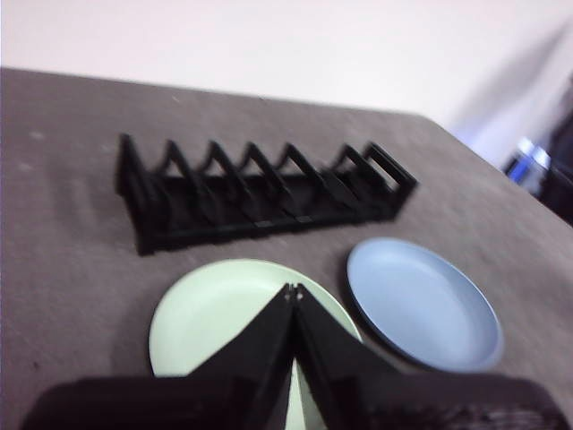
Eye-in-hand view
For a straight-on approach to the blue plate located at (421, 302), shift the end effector 16 cm right and 22 cm down.
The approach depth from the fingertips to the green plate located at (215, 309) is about 23 cm.
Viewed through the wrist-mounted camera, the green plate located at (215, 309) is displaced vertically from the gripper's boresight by 16 cm down.
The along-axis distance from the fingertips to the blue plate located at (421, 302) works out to 33 cm.
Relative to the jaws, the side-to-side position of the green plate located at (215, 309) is 8 cm left.
